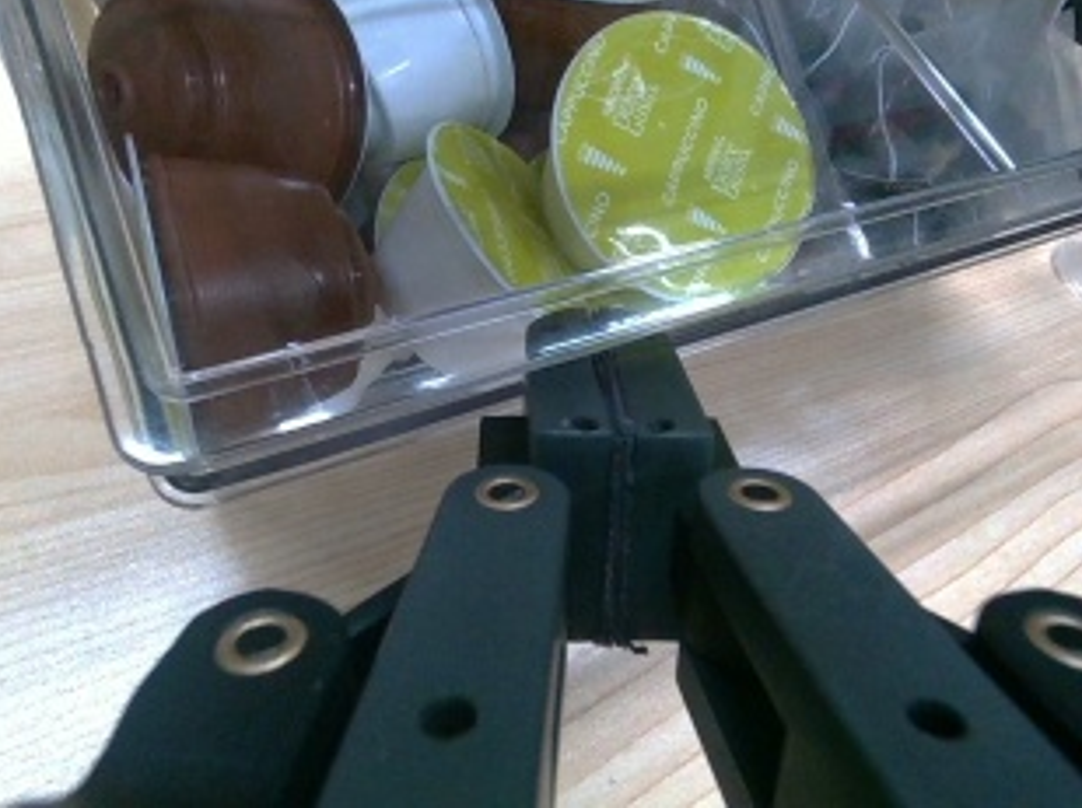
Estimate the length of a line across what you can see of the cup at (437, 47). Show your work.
Real span: about 2.8 cm
Endpoints: (367, 66), (503, 31)
Apparent span = sqrt((503 - 367)^2 + (66 - 31)^2) = 140 px
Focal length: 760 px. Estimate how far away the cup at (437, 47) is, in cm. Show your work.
Depth = focal length * real span / apparent span = 760 * 2.8 / 140 = 15.2 cm
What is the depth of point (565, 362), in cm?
10.8
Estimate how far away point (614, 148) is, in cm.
13.1
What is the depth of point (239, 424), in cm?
10.4
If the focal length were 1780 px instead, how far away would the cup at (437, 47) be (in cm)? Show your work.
Depth = focal length * real span / apparent span = 1780 * 2.8 / 140 = 35.6 cm
